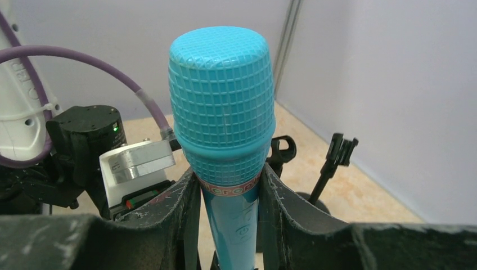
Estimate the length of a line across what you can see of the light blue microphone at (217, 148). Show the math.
Physical size: about 3.7 cm
Edge pixels: (183, 151), (270, 145)
Apparent size = sqrt((270 - 183)^2 + (151 - 145)^2) = 87 px
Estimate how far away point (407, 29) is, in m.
0.56
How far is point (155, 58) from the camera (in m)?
0.68
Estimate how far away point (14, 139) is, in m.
0.25
